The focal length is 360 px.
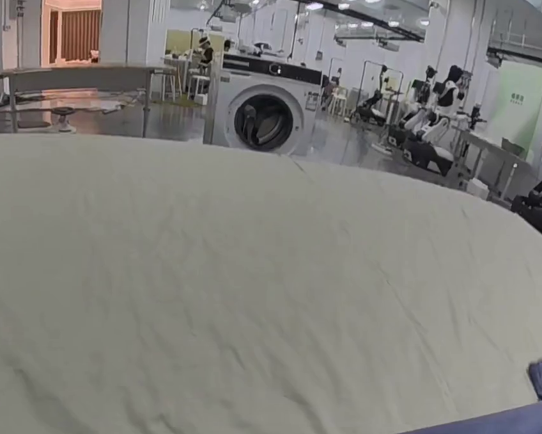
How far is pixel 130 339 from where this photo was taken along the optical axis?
283 millimetres

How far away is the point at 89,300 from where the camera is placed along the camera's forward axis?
314 mm

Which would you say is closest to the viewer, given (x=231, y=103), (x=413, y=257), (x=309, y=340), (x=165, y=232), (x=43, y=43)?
(x=309, y=340)

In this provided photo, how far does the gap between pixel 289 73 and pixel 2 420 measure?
2.11 metres

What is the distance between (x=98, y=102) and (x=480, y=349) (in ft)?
18.26

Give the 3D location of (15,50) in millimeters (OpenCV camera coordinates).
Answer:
(-4201, -3298, 5031)

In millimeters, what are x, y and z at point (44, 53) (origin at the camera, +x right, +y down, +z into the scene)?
(-4133, -3519, 5857)

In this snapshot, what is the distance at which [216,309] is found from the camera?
0.35 m

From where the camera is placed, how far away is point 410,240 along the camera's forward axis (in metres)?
0.66

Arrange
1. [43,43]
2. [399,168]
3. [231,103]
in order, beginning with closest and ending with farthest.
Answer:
[231,103] → [399,168] → [43,43]

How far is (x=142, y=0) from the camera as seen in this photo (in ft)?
18.34

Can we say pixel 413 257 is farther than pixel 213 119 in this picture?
No

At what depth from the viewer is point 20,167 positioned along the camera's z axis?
1.985 ft

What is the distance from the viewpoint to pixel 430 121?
16.596 ft

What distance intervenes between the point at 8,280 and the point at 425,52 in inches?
318.11

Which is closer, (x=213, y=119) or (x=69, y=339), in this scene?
(x=69, y=339)

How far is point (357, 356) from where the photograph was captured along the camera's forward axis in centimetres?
34.1

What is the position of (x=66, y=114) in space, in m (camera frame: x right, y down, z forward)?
(-1.664, -0.966, 2.723)

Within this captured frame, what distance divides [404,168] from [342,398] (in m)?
4.85

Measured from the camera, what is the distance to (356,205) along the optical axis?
757 millimetres

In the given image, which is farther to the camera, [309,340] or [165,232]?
[165,232]

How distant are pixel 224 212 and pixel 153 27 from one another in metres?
6.87

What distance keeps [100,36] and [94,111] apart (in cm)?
229.0
